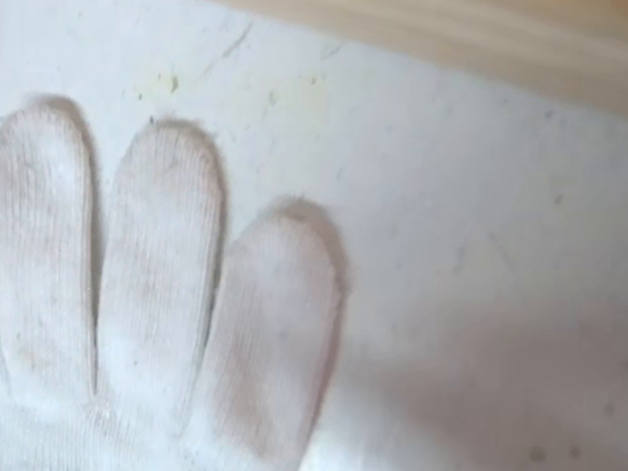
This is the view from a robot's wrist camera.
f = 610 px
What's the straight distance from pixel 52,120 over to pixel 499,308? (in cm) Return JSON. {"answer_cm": 11.8}
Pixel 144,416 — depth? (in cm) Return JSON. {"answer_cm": 15.6}
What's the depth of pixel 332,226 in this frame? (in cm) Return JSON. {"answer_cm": 14.5}
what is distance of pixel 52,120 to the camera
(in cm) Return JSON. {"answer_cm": 16.0}
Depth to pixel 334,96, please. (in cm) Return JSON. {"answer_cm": 14.5}
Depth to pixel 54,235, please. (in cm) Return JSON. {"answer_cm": 16.1}
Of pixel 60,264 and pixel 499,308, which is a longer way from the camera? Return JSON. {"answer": "pixel 60,264"}
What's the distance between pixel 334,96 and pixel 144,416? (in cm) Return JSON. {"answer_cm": 8.9}
